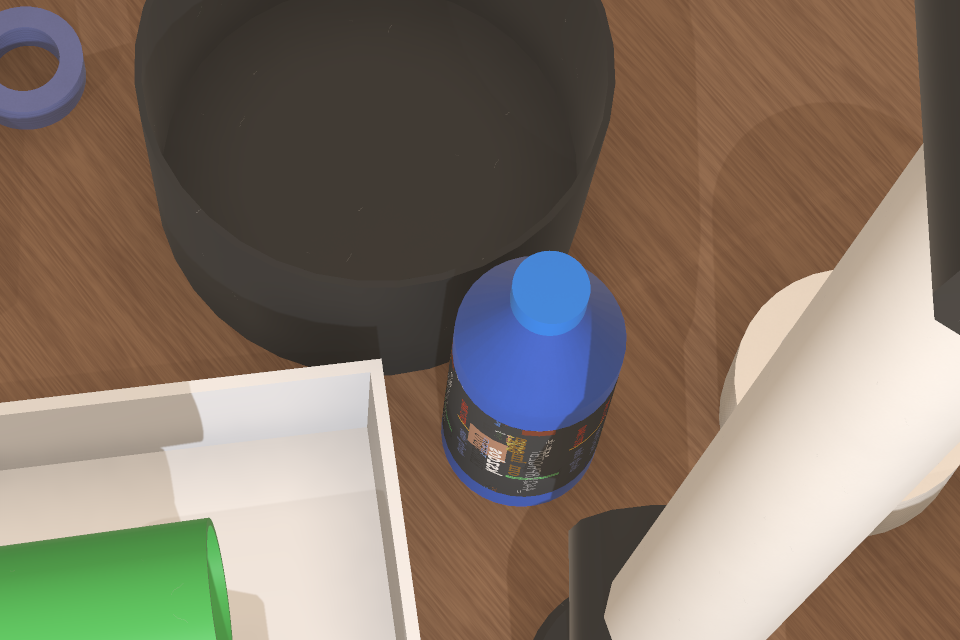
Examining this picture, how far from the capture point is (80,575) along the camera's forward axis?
1054mm

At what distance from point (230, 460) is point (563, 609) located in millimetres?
162

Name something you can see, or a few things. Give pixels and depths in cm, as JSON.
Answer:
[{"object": "bottle", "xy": [531, 378], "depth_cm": 107.8}]

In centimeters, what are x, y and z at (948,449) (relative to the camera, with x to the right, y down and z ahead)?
(13.0, 3.6, 76.9)

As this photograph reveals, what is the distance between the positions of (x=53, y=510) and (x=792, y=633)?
1.058ft

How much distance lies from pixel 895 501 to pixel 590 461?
15.61 inches

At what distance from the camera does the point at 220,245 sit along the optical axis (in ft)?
3.707

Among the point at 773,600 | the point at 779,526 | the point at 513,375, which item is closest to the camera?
the point at 779,526

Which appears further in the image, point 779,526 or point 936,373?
point 779,526

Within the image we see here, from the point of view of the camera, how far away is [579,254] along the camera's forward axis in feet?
4.092

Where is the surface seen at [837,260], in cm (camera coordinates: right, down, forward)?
(16.2, -2.7, 125.3)

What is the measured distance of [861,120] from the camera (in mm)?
1279

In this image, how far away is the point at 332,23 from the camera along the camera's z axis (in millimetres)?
1276

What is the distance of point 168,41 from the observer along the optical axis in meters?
1.202

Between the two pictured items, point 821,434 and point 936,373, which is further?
point 821,434

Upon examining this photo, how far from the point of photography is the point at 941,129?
61.3 cm

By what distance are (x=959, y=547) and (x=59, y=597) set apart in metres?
0.402

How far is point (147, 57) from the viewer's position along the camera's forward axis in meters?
1.163
